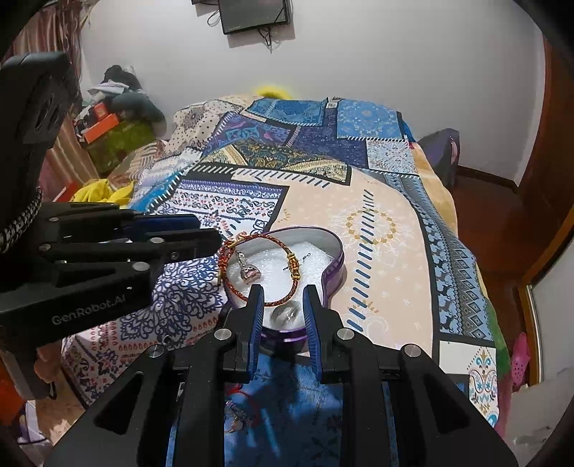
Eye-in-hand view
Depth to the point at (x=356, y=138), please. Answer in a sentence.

It's roughly 54.0 cm from the lens.

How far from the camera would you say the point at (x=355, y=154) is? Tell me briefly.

Close to 51.0 cm.

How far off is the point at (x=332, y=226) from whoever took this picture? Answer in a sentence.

Its depth is about 22.7 cm.

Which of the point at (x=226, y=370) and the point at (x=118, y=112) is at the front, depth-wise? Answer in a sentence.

That's the point at (x=226, y=370).

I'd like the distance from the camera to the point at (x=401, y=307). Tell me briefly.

About 14.9 cm from the camera.

